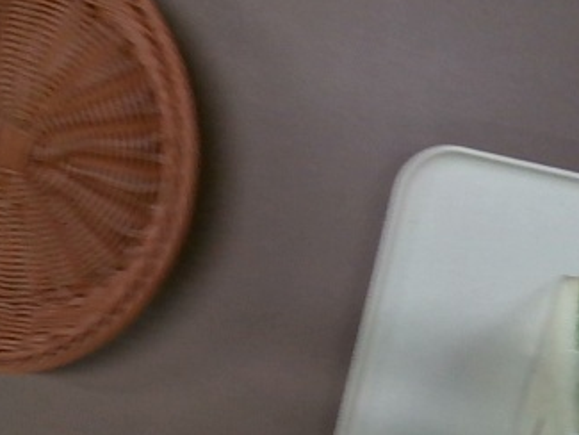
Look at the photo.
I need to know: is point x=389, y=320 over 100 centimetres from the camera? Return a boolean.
false

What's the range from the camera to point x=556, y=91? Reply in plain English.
From the lens, point x=556, y=91 is about 41.7 centimetres away.

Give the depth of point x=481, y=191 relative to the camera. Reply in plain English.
From where the picture was taken, point x=481, y=191 is about 42.9 centimetres away.

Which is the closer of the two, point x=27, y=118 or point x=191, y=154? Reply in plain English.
In the comparison between point x=27, y=118 and point x=191, y=154, the closer to the camera is point x=191, y=154.

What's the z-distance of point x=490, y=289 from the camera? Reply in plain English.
In camera coordinates, point x=490, y=289 has a depth of 43.0 centimetres.

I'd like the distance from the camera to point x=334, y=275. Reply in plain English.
Point x=334, y=275 has a depth from the camera of 45.4 centimetres.

